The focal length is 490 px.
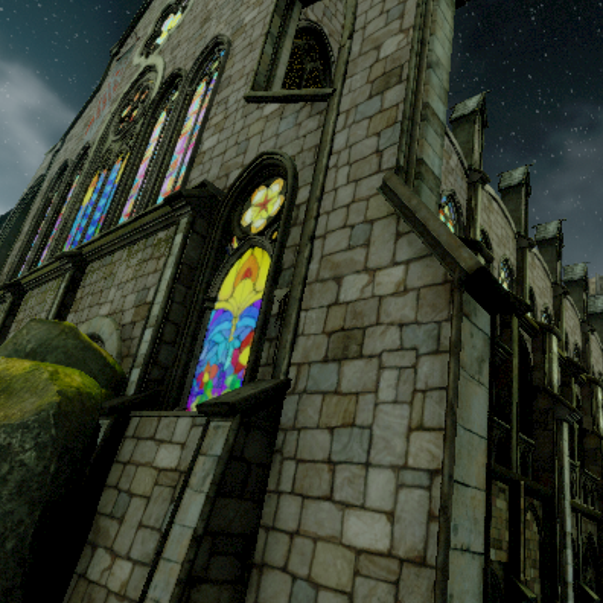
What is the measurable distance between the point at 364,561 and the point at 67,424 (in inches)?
163

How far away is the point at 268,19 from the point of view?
43.5 feet

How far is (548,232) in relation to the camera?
31283 mm

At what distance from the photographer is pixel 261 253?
11954 millimetres

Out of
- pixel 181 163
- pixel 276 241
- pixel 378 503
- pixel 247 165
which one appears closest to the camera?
pixel 378 503

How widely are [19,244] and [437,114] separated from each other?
2117cm

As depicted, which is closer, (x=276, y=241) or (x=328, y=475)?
(x=328, y=475)

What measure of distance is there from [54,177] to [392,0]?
19036 mm

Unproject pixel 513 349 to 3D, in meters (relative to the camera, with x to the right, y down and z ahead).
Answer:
(6.28, 1.42, 14.21)

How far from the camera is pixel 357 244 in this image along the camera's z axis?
6.97 m

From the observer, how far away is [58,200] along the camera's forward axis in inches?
817

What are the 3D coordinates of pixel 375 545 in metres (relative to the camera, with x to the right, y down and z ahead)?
(0.76, 2.49, 4.89)

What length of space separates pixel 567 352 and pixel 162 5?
29524 mm

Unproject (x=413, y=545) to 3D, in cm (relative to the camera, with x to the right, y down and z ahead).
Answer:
(109, 236, 463)

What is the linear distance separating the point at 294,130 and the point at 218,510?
723cm

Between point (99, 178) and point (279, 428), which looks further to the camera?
point (99, 178)

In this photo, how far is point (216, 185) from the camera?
11158 millimetres

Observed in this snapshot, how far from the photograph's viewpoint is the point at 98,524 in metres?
7.38

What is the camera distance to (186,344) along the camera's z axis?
912 centimetres

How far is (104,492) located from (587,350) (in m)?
33.4

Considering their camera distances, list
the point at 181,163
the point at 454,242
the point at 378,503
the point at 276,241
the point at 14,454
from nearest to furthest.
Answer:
the point at 378,503 < the point at 454,242 < the point at 14,454 < the point at 276,241 < the point at 181,163

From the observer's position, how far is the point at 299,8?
13534mm

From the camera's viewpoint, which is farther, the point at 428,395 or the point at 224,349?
the point at 224,349
